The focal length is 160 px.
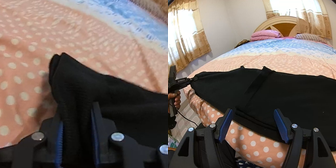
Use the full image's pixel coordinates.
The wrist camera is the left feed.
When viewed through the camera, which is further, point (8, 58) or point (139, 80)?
point (139, 80)

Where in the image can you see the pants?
[147,104]

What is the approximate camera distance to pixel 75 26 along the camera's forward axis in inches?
13.04

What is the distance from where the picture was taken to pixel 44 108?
0.15 meters

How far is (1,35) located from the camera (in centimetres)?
18.9

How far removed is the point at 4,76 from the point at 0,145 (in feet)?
0.25

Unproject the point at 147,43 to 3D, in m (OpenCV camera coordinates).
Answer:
(0.212, -0.129, 0.484)

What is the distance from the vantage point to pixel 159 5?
164.8cm

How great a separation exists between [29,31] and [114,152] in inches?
8.98

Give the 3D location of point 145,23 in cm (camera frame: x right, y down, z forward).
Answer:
(33.8, -32.0, 76.6)

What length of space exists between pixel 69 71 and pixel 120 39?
11.82 inches

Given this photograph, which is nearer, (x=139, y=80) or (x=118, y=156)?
(x=118, y=156)

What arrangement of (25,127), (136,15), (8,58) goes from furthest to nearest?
(136,15)
(8,58)
(25,127)

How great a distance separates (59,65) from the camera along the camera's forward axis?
0.15 meters

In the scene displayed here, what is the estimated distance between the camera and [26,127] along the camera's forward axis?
13.3 cm

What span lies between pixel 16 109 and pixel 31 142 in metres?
0.08

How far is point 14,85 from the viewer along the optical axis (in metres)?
0.15

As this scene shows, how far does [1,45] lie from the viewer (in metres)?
0.18
